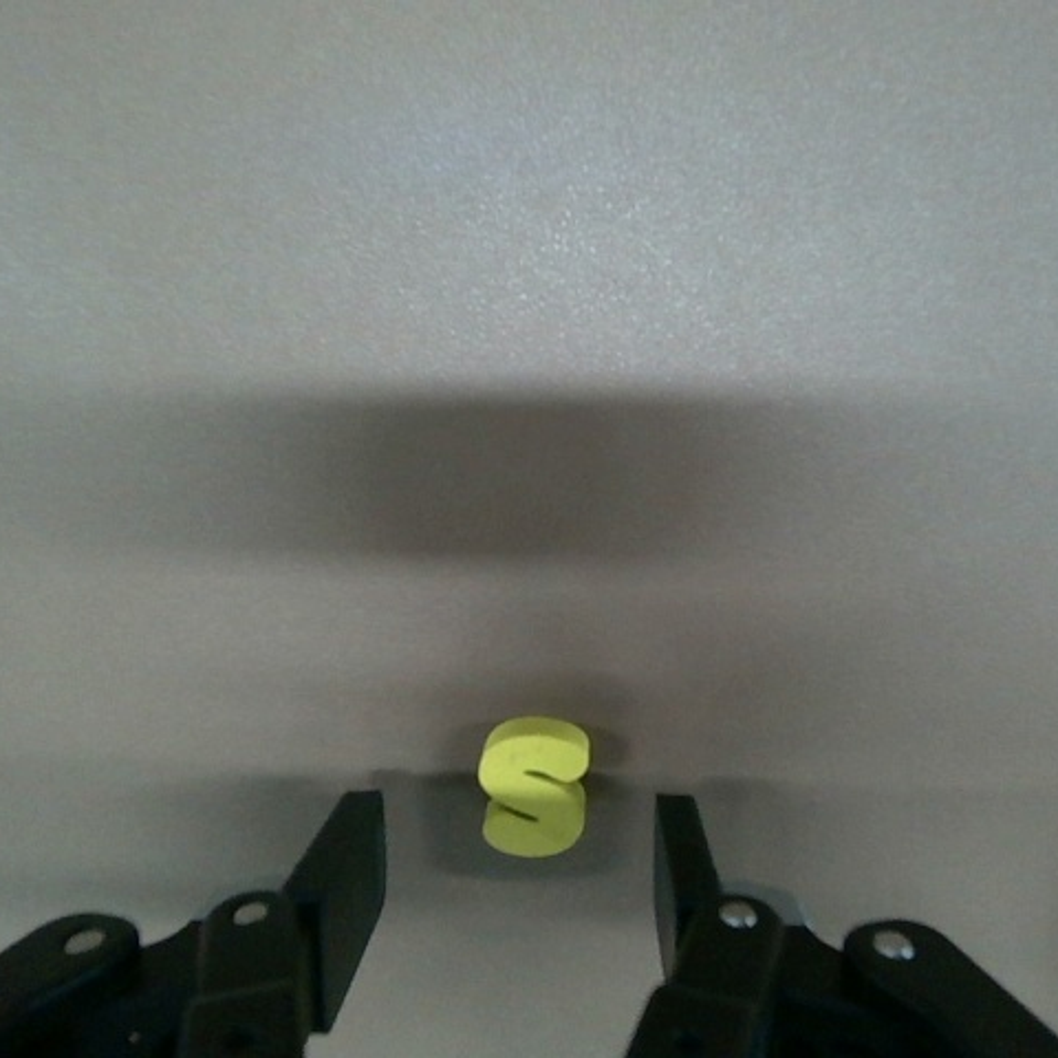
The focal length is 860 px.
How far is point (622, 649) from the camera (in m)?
0.159
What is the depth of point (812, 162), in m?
0.142
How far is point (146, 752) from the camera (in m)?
0.165
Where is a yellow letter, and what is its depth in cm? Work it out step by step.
Location: (534, 754)
Endpoints: (534, 717), (534, 856)
Apparent span = 856 - 717 = 139 px
Physical span ≈ 2.6 cm
Depth = focal length × physical span / apparent span = 860 × 2.6 / 139 = 16.1 cm
